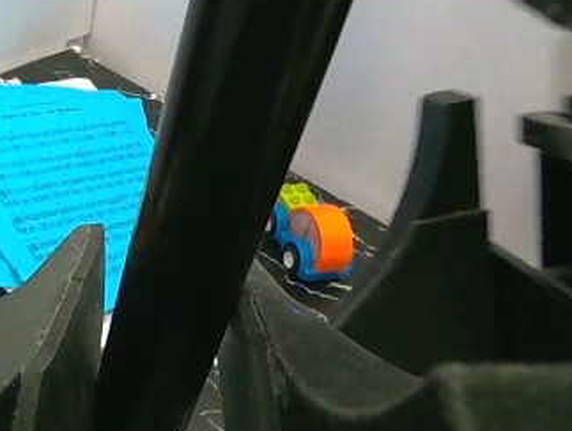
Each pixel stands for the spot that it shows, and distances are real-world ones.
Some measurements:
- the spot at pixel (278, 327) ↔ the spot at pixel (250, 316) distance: 0.3 inches.
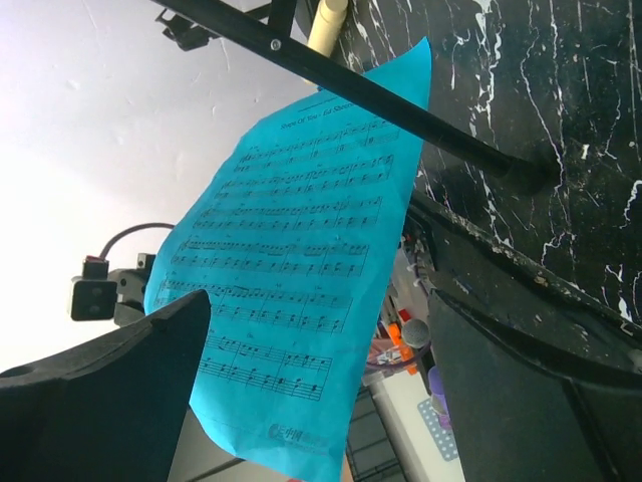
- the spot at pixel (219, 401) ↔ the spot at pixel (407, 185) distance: 6.1 inches.
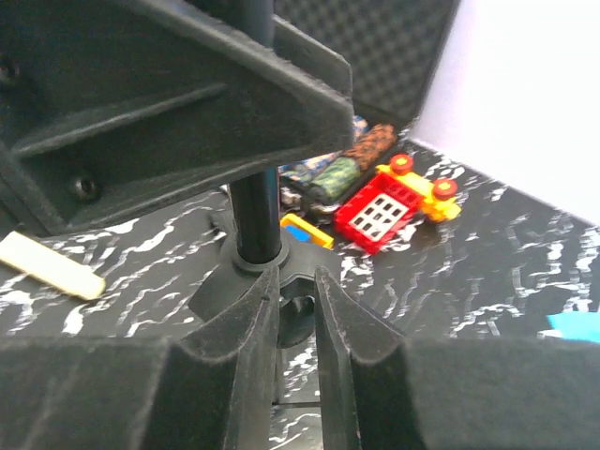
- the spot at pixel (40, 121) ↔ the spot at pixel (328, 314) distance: 3.3 inches.
